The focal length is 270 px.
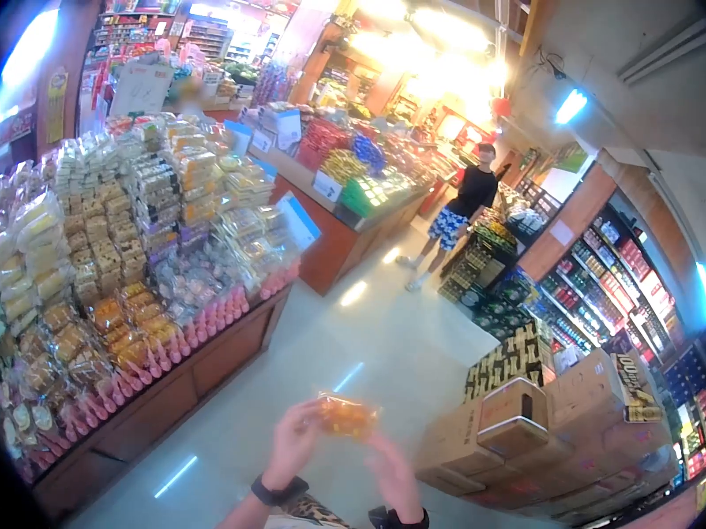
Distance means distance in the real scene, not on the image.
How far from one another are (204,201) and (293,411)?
754 mm

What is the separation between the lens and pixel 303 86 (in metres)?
3.427

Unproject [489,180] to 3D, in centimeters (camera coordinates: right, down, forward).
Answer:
(131.6, -81.6, 230.6)

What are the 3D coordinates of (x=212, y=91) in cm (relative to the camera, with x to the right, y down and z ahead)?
(-162.7, -192.6, 228.7)

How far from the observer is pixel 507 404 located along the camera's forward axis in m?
1.082

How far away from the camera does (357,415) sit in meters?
0.428

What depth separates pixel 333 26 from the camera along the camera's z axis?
2.804m

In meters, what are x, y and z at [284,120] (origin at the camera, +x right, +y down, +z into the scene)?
(-0.550, -1.102, 1.837)

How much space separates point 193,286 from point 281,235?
465mm

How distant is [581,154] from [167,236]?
4281 mm

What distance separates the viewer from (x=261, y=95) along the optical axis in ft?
11.683

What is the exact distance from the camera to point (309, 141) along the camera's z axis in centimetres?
176.8

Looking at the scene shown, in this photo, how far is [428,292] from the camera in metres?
2.937

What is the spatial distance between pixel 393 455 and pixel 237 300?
29.57 inches

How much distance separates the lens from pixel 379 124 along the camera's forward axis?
2.991 meters

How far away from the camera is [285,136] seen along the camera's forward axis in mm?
1879
